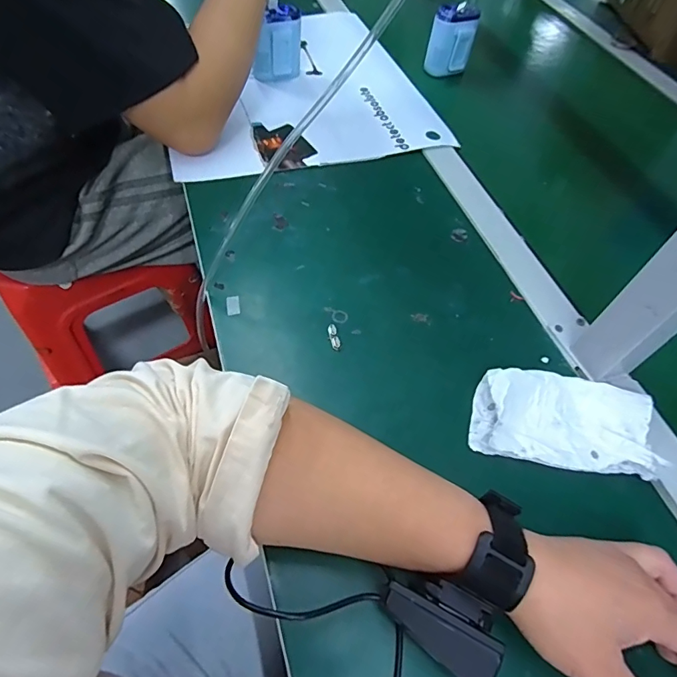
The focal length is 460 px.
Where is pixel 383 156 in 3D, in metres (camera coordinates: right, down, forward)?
(0.057, -0.228, 0.571)

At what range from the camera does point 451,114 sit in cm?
111.4

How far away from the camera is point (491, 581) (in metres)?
0.25

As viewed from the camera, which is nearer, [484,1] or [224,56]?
[224,56]

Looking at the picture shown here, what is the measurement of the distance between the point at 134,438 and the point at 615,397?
364 mm

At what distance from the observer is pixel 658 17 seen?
77.6 cm

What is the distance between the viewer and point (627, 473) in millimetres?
357

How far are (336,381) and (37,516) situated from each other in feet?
0.79

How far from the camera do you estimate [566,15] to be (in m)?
0.91

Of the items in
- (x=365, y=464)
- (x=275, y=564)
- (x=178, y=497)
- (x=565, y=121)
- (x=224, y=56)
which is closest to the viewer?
(x=178, y=497)

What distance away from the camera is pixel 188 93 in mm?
473

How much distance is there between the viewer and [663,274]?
32.1cm

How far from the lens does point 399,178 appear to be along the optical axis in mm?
547

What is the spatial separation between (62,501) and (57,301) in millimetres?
696

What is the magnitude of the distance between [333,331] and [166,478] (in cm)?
20.5

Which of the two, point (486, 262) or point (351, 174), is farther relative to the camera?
point (351, 174)

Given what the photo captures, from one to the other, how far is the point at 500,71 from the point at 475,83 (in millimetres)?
59

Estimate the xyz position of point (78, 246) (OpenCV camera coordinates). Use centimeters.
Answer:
(-36.6, -12.9, 63.8)

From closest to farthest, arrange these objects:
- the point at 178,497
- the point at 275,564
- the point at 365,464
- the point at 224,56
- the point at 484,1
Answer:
the point at 178,497
the point at 365,464
the point at 275,564
the point at 224,56
the point at 484,1

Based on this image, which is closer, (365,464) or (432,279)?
(365,464)

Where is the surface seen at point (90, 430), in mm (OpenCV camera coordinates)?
(-122, 45, 225)

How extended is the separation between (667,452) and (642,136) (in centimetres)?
70.0

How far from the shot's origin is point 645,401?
376mm
